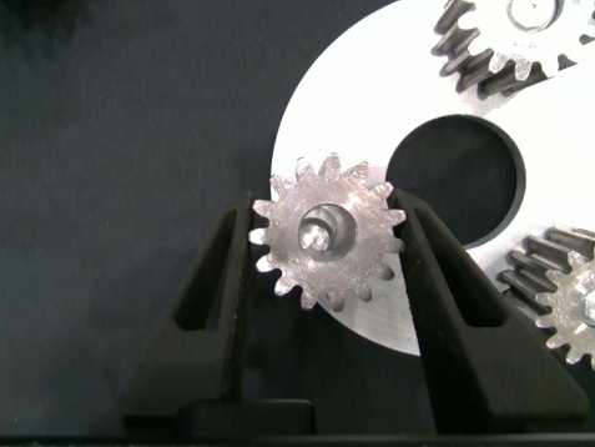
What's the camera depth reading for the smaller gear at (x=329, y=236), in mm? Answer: 111mm.
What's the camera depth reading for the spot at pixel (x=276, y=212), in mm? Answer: 105mm.
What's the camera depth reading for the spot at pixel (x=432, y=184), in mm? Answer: 157mm.
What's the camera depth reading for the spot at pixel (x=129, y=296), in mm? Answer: 179mm.
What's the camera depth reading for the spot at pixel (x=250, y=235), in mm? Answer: 104mm.
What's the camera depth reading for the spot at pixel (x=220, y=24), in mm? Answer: 157mm.
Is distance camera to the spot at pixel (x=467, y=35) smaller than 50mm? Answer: Nope.
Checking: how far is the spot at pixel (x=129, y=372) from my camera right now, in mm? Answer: 185mm.
